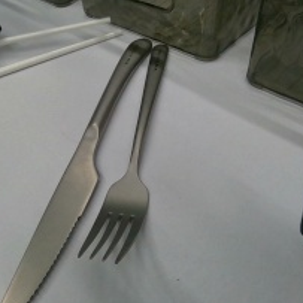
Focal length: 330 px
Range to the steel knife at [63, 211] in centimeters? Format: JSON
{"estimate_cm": 17.1}
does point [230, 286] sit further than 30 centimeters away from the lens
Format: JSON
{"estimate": false}
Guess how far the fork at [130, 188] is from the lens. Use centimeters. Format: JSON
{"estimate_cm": 17.8}
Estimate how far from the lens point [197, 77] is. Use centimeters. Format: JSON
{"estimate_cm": 23.8}
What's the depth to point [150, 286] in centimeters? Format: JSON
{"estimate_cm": 14.6}
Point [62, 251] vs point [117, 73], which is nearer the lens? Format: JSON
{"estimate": "point [62, 251]"}
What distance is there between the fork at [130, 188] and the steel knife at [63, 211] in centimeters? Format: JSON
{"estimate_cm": 3.8}
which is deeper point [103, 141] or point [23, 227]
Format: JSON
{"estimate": "point [103, 141]"}
